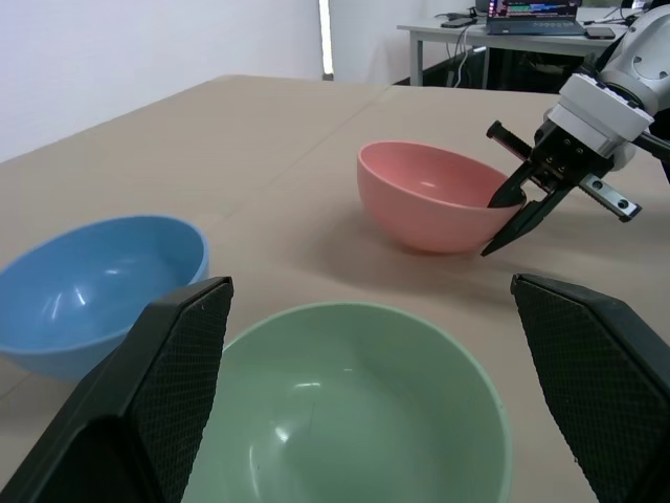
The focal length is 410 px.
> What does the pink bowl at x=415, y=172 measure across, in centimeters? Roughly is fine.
My estimate is 11 cm.
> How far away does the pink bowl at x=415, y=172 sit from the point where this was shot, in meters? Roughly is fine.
It's roughly 0.38 m from the lens.
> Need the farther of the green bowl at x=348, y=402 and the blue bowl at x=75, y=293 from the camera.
I'd go with the blue bowl.
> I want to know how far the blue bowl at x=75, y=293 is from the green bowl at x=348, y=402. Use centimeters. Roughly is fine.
Estimated: 22 cm.
